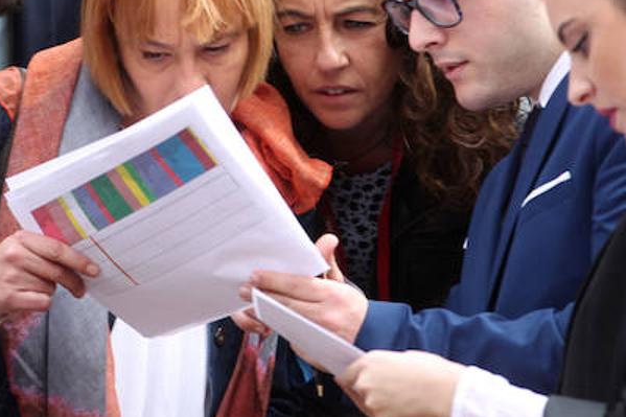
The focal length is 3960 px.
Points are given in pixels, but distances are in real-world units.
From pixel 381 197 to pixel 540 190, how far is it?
1070mm

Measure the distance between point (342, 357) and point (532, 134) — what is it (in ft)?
2.33

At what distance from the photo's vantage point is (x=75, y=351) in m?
5.45

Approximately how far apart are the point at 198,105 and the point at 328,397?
3.71ft

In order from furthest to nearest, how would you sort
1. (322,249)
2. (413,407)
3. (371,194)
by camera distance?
(371,194) > (322,249) > (413,407)

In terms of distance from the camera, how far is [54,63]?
224 inches

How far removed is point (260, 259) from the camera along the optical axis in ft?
16.4

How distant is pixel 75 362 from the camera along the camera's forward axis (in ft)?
17.9

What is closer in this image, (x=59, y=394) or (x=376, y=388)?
(x=376, y=388)

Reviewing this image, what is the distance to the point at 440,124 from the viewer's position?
6.01 metres

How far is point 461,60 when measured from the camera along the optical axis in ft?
17.8

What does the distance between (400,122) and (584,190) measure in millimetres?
1138

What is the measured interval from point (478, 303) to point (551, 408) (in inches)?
43.3

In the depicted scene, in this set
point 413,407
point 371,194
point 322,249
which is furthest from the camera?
point 371,194

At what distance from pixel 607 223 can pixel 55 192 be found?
695 mm

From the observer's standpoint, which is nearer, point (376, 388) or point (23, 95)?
point (376, 388)

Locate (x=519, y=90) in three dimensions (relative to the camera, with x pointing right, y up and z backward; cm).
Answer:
(29, 16, -547)

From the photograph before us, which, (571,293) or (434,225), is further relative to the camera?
(434,225)

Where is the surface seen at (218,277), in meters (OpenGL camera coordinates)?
(-0.12, -0.09, -5.08)

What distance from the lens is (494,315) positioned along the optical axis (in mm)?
5017

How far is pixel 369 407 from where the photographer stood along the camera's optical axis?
450 cm

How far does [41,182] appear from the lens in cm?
493

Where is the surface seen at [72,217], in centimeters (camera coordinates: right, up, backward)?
(-31, -1, -504)
